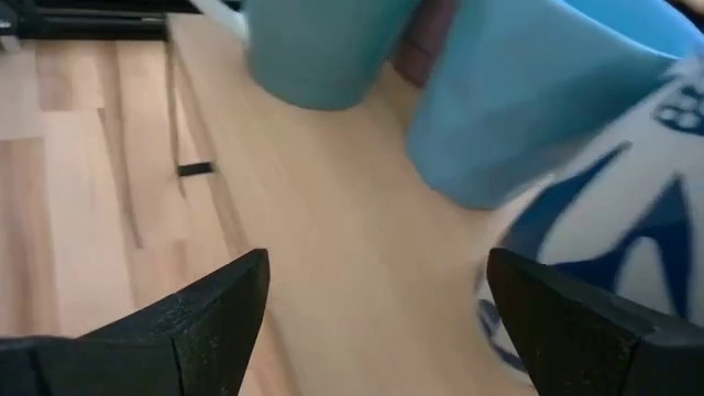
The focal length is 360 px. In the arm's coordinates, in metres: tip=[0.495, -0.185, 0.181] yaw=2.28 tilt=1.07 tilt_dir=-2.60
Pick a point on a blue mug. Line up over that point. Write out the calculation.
Blue mug: pixel (528, 99)
Going straight down, the gripper lands at: (351, 304)
Gap right in the image ≈ 0.048 m
Gap up in the image ≈ 0.056 m
Image right, in the arm's axes = (cos(yaw), sin(yaw)) = (cos(2.28), sin(2.28)) = (-0.651, 0.759)
Image up, in the arm's axes = (-sin(yaw), cos(yaw)) = (-0.759, -0.651)
Move = gap right × image right + gap up × image up = 0.048 × (-0.651, 0.759) + 0.056 × (-0.759, -0.651) = (-0.074, 0.000) m
New position = tip + move = (0.495, -0.185) + (-0.074, 0.000) = (0.421, -0.185) m
Length of the move = √((-0.074)² + 0.000²) = 0.074 m
Lined up before moving (within 0.02 m)? 0.074 ≥ 0.02, so no
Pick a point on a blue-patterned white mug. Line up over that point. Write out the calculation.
Blue-patterned white mug: pixel (616, 242)
Going straight down, the gripper lands at: (351, 304)
Gap right in the image ≈ 0.046 m
Gap up in the image ≈ -0.009 m (measured parallel to the ground, though from here the point appears above the landing spot)
Image right, in the arm's axes = (cos(yaw), sin(yaw)) = (cos(2.28), sin(2.28)) = (-0.651, 0.759)
Image up, in the arm's axes = (-sin(yaw), cos(yaw)) = (-0.759, -0.651)
Move = gap right × image right + gap up × image up = 0.046 × (-0.651, 0.759) + (-0.009) × (-0.759, -0.651) = (-0.023, 0.041) m
New position = tip + move = (0.495, -0.185) + (-0.023, 0.041) = (0.472, -0.144) m
Length of the move = √((-0.023)² + 0.041²) = 0.047 m
Lined up before moving (within 0.02 m)? 0.047 ≥ 0.02, so no
